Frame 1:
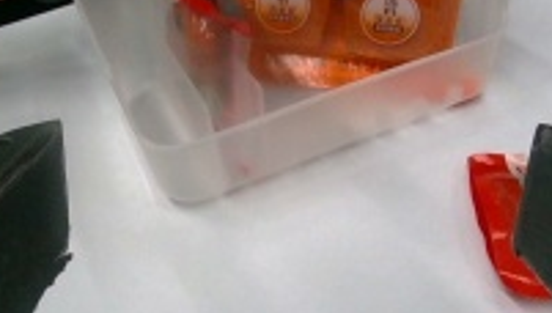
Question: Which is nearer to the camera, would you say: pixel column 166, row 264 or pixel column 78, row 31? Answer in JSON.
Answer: {"answer": "pixel column 166, row 264"}

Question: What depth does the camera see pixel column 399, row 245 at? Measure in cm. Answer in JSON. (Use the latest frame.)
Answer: {"answer_cm": 29.9}

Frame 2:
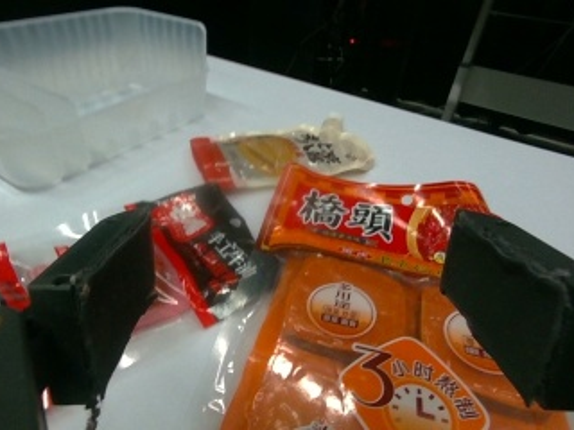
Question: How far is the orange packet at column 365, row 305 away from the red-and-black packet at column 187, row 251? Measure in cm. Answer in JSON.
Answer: {"answer_cm": 11.1}

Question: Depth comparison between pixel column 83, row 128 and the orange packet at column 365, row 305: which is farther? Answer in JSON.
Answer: {"answer": "pixel column 83, row 128"}

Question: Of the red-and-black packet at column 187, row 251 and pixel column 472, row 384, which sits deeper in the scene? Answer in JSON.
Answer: {"answer": "red-and-black packet at column 187, row 251"}

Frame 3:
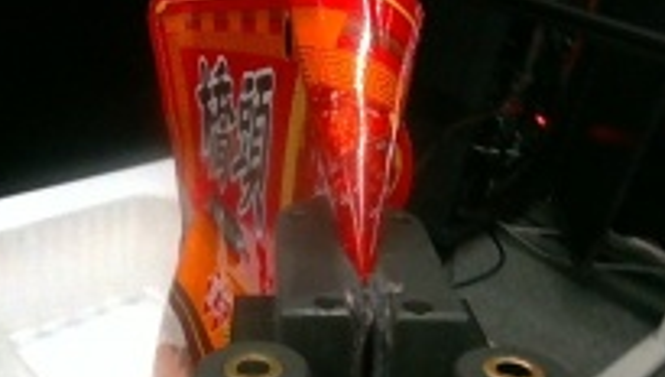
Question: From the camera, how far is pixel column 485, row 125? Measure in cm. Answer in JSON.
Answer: {"answer_cm": 186.4}

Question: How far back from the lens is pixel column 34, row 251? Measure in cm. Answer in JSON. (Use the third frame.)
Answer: {"answer_cm": 48.5}

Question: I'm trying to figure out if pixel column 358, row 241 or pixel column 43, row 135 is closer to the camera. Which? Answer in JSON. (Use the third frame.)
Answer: {"answer": "pixel column 358, row 241"}

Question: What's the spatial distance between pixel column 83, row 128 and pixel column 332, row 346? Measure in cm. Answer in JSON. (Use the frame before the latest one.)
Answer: {"answer_cm": 26.9}

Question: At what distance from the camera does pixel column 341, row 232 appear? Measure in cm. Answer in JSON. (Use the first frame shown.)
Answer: {"answer_cm": 30.9}

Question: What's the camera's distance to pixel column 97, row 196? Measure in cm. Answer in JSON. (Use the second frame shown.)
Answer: {"answer_cm": 30.0}

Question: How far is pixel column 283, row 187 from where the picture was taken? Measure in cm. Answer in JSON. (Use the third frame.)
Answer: {"answer_cm": 12.5}

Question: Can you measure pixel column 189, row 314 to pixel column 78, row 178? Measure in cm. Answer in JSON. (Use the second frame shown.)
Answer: {"answer_cm": 17.9}

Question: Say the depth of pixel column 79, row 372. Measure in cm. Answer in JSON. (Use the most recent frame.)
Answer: {"answer_cm": 48.3}

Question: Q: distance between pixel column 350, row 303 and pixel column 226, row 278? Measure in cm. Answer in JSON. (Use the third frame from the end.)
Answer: {"answer_cm": 6.0}

